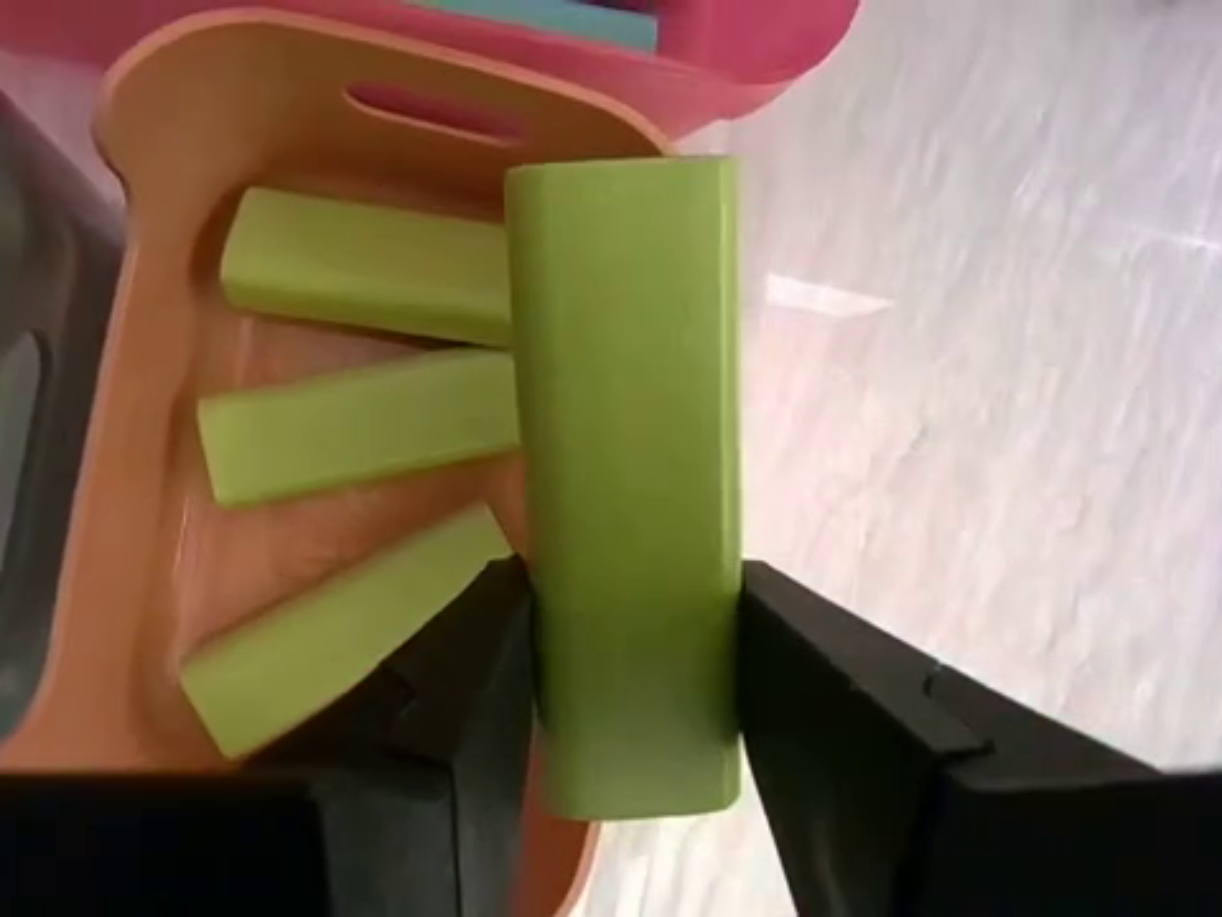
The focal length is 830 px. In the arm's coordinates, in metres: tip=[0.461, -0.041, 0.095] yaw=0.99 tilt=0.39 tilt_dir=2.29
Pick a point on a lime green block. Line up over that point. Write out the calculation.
Lime green block: at (619, 459)
Spot straight below the gripper: (624, 599)
Error right in the image ≈ -0.005 m
Error up in the image ≈ 0.018 m
Image right, in the arm's axes = (cos(yaw), sin(yaw)) = (cos(0.99), sin(0.99)) = (0.549, 0.836)
Image up, in the arm's axes = (-sin(yaw), cos(yaw)) = (-0.836, 0.549)
Move = error right * image right + error up * image up = -0.005 * (0.549, 0.836) + 0.018 * (-0.836, 0.549) = (-0.018, 0.006) m
New position = tip + move = (0.461, -0.041) + (-0.018, 0.006) = (0.443, -0.035) m
Length of the move = sqrt((-0.018)^2 + 0.006^2) = 0.019 m
Lined up to begin with (within 0.02 m)? 0.019 < 0.02, so yes
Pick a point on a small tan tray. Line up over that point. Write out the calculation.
Small tan tray: at (138, 383)
Spot straight below the gripper: (624, 599)
Error right in the image ≈ -0.082 m
Error up in the image ≈ 0.032 m
Image right, in the arm's axes = (cos(yaw), sin(yaw)) = (cos(0.99), sin(0.99)) = (0.549, 0.836)
Image up, in the arm's axes = (-sin(yaw), cos(yaw)) = (-0.836, 0.549)
Move = error right * image right + error up * image up = -0.082 * (0.549, 0.836) + 0.032 * (-0.836, 0.549) = (-0.072, -0.051) m
New position = tip + move = (0.461, -0.041) + (-0.072, -0.051) = (0.389, -0.092) m
Length of the move = sqrt((-0.072)^2 + (-0.051)^2) = 0.088 m
Lined up to begin with (within 0.02 m)? 0.088 >= 0.02, so no
